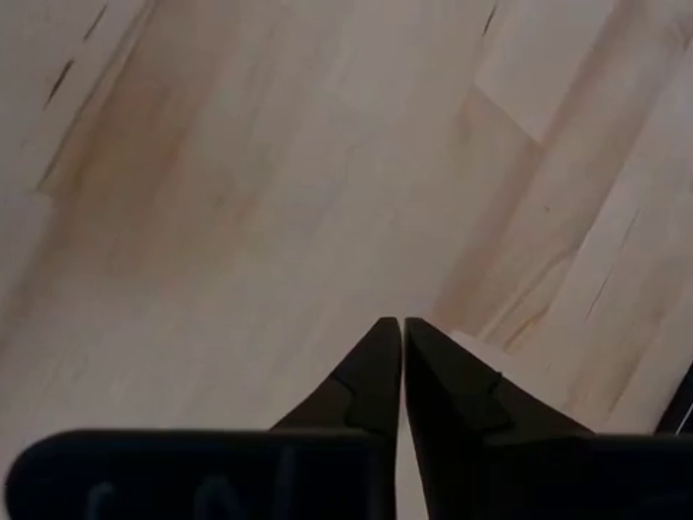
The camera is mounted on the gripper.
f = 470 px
1. From this vantage point, how far off is the spot at pixel [305, 135]? Roughly is fine.
Close to 0.14 meters.
2. How much more remote from the camera is the spot at pixel [601, 296] than the spot at pixel [184, 77]? Roughly is fine.
0.10 meters, approximately.
3. Note to self: check how much farther the spot at pixel [256, 425] is from the camera than the spot at pixel [289, 25]. Roughly is fine.
By about 0.03 meters.
4. Depth check: is the spot at pixel [155, 150] in front of the spot at pixel [692, 184] from the camera's point of view?
Yes.
5. Distance of the spot at pixel [692, 184] relative to the spot at pixel [256, 425]? Roughly is fine.
Estimated: 0.24 meters.
6. Kindly provide the distance between the spot at pixel [305, 135] and the spot at pixel [289, 25]. Roughly is fine.
I'd say 0.03 meters.
